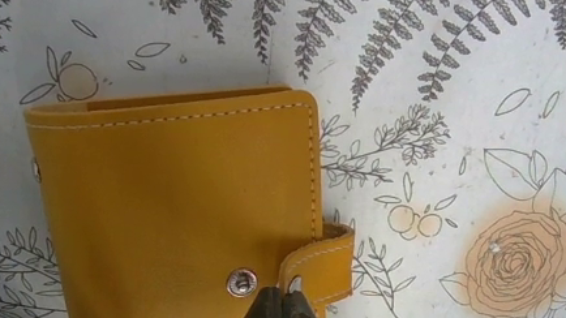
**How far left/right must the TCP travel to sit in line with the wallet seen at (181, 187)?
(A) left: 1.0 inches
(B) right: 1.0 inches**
A

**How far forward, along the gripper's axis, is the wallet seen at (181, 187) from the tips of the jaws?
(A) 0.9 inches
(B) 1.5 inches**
A

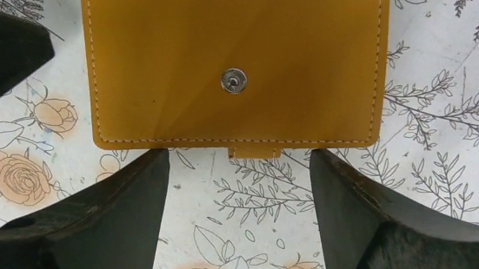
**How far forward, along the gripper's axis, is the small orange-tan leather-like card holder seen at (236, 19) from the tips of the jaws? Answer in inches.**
0.8 inches

